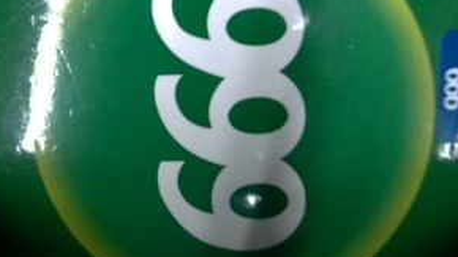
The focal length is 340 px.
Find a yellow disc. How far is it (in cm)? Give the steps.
Location: (234, 95)
Edge pixels: (54, 90), (433, 90)
Span in pixels = 433 - 54 = 379 px
Physical span ~ 7.0 cm
Distance = focal length * physical span / span in pixels = 340 * 7.0 / 379 = 6.3 cm
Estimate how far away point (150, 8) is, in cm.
6.3
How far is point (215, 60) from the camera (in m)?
0.06
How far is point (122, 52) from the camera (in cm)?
6.3
